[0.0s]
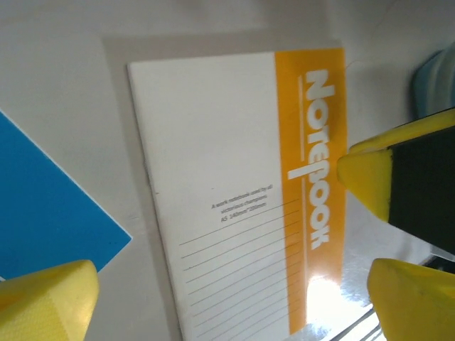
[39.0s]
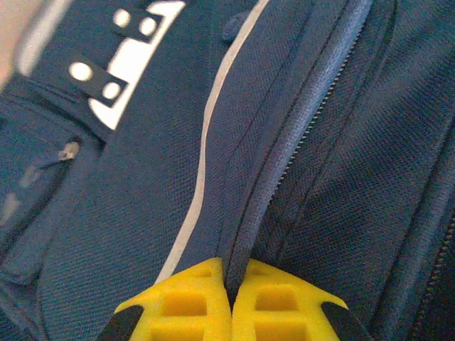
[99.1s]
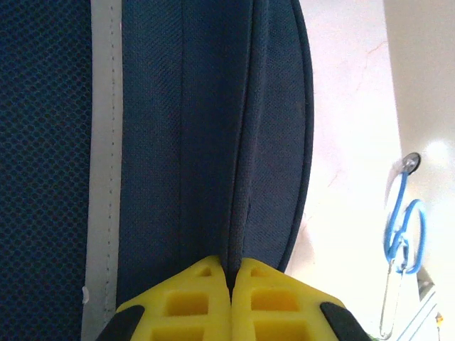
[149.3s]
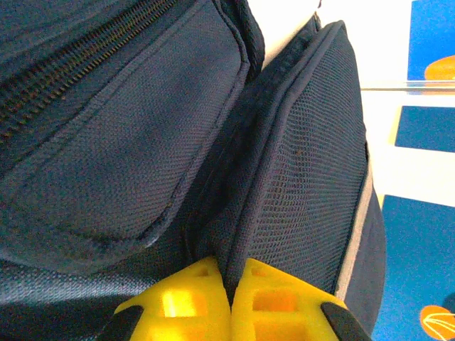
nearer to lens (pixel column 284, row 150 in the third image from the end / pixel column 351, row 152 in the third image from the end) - pixel column 284, row 150 in the third image from the end
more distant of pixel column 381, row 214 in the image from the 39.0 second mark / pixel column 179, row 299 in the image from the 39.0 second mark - pixel column 381, row 214 in the image from the 39.0 second mark
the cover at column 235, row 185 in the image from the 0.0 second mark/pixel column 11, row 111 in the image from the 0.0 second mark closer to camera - pixel column 11, row 111 in the image from the 0.0 second mark
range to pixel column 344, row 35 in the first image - 0.177m
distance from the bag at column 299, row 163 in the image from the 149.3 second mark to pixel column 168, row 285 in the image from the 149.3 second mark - 0.064m
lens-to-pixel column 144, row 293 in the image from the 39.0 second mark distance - 0.069m
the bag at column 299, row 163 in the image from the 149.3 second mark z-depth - 0.107m
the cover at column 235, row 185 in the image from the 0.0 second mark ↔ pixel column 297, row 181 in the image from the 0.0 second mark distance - 0.048m
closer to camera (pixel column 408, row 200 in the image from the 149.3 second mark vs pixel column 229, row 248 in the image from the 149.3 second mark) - pixel column 229, row 248 in the image from the 149.3 second mark
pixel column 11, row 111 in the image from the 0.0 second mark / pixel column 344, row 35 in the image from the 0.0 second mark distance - 0.183m
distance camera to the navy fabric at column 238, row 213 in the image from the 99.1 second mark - 0.086m
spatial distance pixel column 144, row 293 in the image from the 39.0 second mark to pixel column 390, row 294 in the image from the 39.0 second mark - 0.071m
